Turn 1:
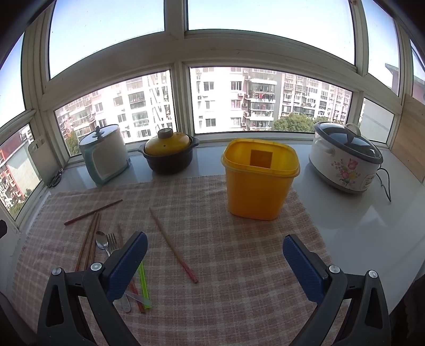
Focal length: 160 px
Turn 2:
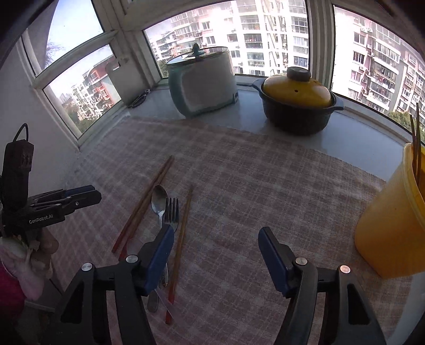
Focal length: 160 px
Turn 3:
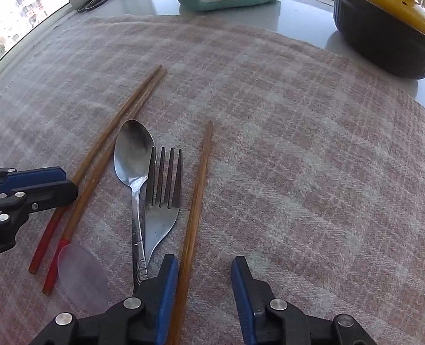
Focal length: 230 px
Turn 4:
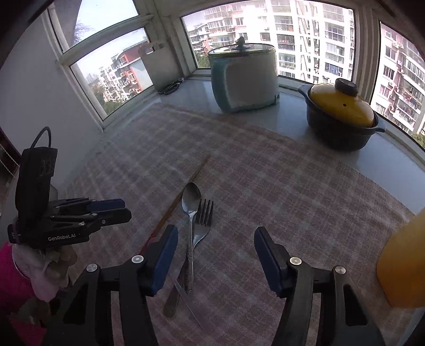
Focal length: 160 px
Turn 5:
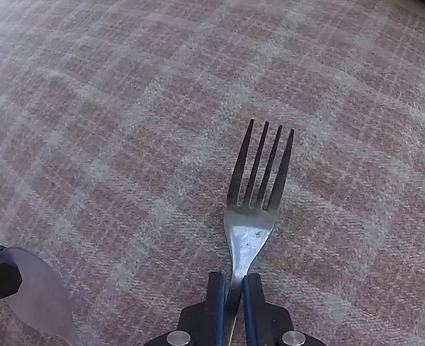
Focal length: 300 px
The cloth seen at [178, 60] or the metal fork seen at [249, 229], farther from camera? cloth
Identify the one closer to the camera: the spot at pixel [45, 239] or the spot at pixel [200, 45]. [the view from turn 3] spot at pixel [45, 239]
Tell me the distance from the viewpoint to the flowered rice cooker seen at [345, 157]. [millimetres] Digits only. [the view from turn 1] 328
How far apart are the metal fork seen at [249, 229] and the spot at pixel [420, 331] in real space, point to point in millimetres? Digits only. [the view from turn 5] 101
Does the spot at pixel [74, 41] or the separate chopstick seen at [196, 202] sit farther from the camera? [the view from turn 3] spot at pixel [74, 41]
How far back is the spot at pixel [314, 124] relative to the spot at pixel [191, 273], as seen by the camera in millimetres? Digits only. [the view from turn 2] 55
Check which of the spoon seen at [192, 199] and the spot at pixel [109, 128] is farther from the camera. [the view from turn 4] spot at pixel [109, 128]
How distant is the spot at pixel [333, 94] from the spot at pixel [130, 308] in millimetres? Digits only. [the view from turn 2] 415
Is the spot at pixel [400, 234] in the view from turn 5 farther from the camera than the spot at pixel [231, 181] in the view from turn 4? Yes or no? no
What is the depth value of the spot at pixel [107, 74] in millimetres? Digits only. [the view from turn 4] 440
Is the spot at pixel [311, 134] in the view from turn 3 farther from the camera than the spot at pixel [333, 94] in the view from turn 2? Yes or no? no
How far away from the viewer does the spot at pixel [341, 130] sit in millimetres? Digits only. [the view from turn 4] 198
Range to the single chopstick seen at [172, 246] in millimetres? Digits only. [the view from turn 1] 302
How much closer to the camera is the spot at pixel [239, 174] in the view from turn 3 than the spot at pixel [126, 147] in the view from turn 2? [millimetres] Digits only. 243
